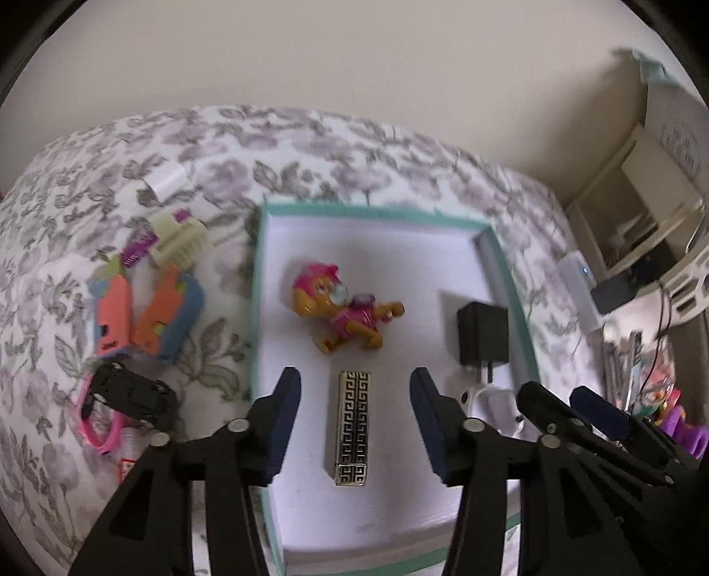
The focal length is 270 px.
Q1. Please tell me the depth of point (436, 381) as seen from the camera.
A1. Somewhere near 8.1 in.

Q2. Guess how far point (493, 424) is from the lens.
A2. Close to 7.7 in.

Q3. Taking point (170, 298) as the reference, how far behind it is point (552, 121) in depth?
A3. About 5.2 in.

Q4. Given 9.9 in, is point (161, 410) nearer the camera than that?
A4. yes

Q5. how far away is point (161, 410) from point (436, 381)
A5. They're about 8.1 in apart.

